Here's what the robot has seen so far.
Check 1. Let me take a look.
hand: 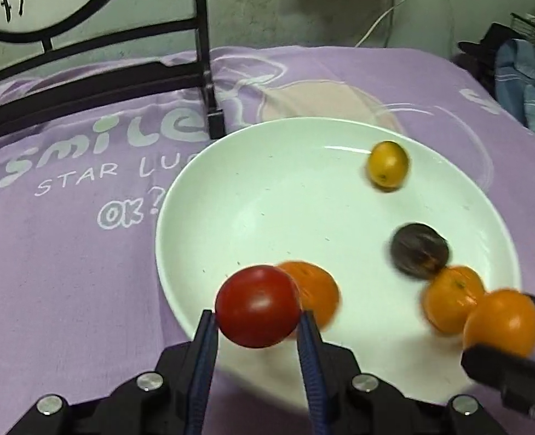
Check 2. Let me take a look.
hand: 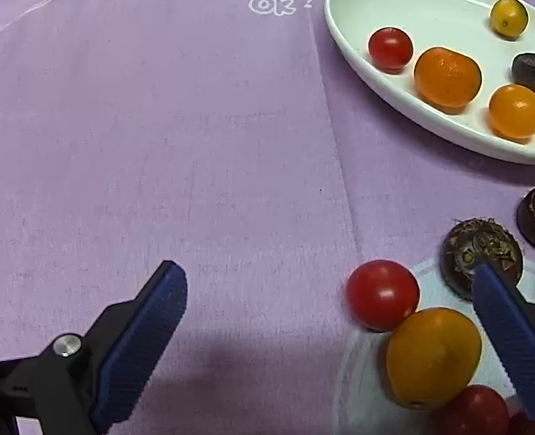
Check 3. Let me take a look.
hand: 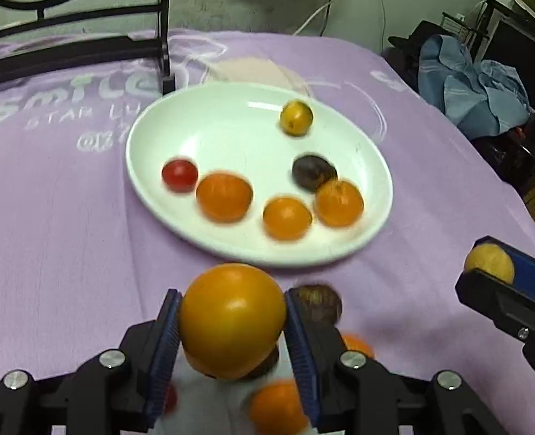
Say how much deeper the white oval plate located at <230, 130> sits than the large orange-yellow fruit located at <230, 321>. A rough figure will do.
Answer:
Taking the large orange-yellow fruit located at <230, 321> as the reference, the white oval plate located at <230, 130> is farther away by 25 cm.
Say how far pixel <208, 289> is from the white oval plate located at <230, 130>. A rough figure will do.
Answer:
Going straight from pixel <208, 289> to the white oval plate located at <230, 130> covers 27 cm.
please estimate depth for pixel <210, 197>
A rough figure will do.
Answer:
From where the picture was taken, pixel <210, 197> is about 25 cm away.
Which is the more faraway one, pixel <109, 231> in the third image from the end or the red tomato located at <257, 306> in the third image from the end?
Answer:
Looking at pixel <109, 231> in the third image from the end and the red tomato located at <257, 306> in the third image from the end, the one further back is pixel <109, 231> in the third image from the end.
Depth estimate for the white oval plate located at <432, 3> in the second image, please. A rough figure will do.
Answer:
Seen from the camera, the white oval plate located at <432, 3> in the second image lies at a depth of 31 cm.
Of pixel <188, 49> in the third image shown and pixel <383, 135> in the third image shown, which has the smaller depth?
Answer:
Between pixel <188, 49> in the third image shown and pixel <383, 135> in the third image shown, the one closer to the camera is pixel <383, 135> in the third image shown.
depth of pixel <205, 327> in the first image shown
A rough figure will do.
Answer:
The depth of pixel <205, 327> in the first image shown is 10 cm.
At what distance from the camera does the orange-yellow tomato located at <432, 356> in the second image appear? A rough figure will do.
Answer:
Relative to the camera, the orange-yellow tomato located at <432, 356> in the second image sits at a depth of 13 cm.
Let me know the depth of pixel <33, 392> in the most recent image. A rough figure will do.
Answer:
The camera sees pixel <33, 392> in the most recent image at a depth of 6 cm.
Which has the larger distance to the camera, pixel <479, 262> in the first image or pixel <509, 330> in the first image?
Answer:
For pixel <479, 262> in the first image versus pixel <509, 330> in the first image, the deeper object is pixel <479, 262> in the first image.
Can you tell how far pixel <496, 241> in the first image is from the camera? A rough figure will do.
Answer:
Pixel <496, 241> in the first image lies at roughly 21 cm from the camera.
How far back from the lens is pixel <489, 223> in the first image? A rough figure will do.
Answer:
The camera's distance to pixel <489, 223> in the first image comes out to 23 cm.
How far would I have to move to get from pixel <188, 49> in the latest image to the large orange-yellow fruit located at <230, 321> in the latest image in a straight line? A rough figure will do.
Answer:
The real-world distance between pixel <188, 49> in the latest image and the large orange-yellow fruit located at <230, 321> in the latest image is approximately 50 cm.
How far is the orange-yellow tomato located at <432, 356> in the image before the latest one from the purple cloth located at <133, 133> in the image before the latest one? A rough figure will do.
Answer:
A straight line from the orange-yellow tomato located at <432, 356> in the image before the latest one to the purple cloth located at <133, 133> in the image before the latest one would be 19 cm long.
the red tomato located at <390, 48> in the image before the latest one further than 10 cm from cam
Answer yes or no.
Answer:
Yes.
